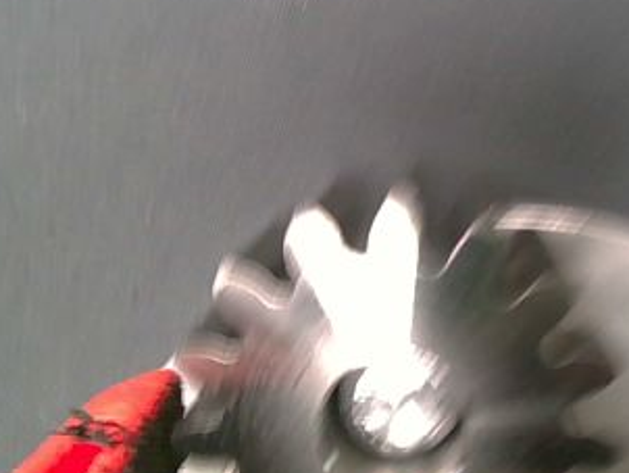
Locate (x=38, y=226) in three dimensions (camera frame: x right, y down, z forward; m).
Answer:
(-0.043, -0.002, 0.134)

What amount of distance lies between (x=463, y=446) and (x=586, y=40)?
6.9cm

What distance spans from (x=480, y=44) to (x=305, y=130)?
3.1 cm

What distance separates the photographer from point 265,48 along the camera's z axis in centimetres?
12.6

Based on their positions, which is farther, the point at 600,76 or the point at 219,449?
the point at 600,76

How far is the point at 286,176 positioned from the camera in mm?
129

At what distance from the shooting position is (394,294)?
3.31 inches

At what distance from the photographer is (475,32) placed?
0.400ft

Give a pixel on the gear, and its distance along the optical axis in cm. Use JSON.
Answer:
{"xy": [384, 413], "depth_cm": 8.7}

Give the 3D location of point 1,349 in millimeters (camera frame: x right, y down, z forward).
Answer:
(-50, 18, 139)

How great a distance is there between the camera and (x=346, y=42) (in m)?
0.12

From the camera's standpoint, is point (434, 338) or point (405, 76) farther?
point (405, 76)

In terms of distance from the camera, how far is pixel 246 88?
0.13m

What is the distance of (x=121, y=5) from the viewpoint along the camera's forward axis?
127mm

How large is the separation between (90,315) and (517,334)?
78 mm

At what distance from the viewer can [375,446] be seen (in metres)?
0.09

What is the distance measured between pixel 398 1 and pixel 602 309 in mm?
57
